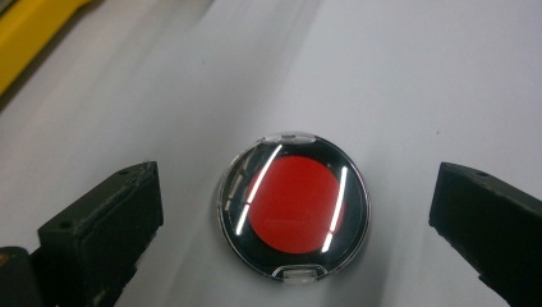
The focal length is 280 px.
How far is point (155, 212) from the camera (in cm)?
8.2
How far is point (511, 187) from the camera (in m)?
0.071
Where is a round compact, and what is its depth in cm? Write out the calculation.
Pixel: (294, 195)
Edge pixels: (219, 207), (368, 207)
Apparent size = 368 - 219 = 149 px
Actual size ≈ 6.2 cm
Depth = focal length · actual size / apparent size = 280 · 6.2 / 149 = 11.7 cm
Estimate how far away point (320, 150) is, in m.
0.124
